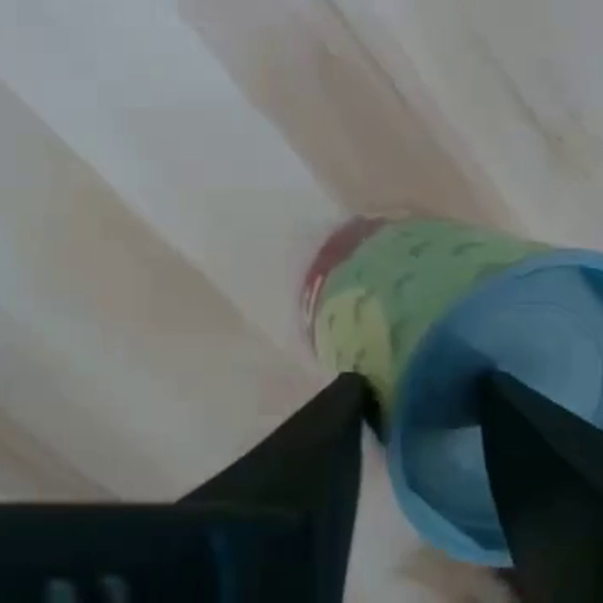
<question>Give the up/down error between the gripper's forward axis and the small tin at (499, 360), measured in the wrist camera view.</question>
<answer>up 1.0 cm</answer>
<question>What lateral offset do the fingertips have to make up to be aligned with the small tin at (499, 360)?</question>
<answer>right 1.4 cm</answer>
